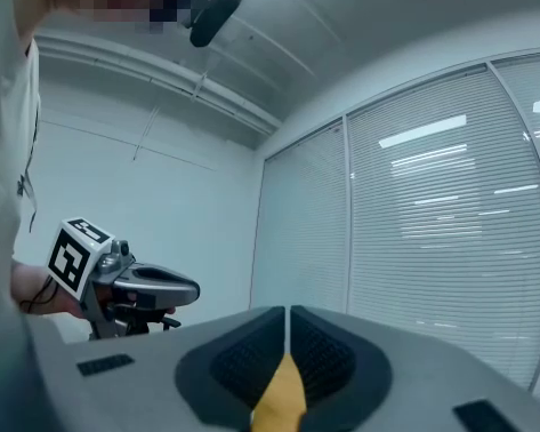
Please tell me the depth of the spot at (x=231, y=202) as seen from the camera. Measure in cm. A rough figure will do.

Roughly 188 centimeters

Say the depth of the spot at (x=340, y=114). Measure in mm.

Roughly 1146 millimeters

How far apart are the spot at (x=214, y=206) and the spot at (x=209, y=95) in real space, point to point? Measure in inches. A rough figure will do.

Roughly 44 inches

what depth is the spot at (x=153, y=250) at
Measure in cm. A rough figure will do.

Roughly 140 centimeters

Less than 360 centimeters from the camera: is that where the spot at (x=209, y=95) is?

Yep

